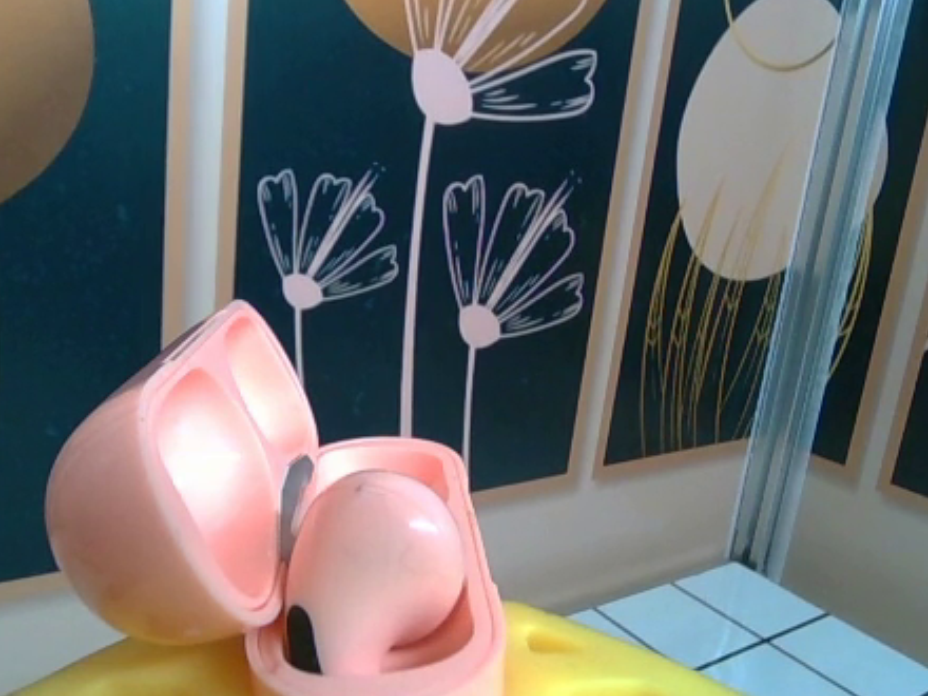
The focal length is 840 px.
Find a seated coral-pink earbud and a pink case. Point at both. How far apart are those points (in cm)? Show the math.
Seated coral-pink earbud: at (378, 559), depth ~ 6.6 cm
Pink case: at (167, 481), depth ~ 5.9 cm
Difference across the image ~ 1.7 cm
Depth difference = 6.6 - 5.9 = 0.7 cm
Distance = sqrt(difference across the image**2 + depth difference**2) = sqrt(1.7**2 + 0.7**2) = 1.8 cm
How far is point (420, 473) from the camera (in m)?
0.101
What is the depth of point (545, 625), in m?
0.080
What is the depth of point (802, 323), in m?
0.794
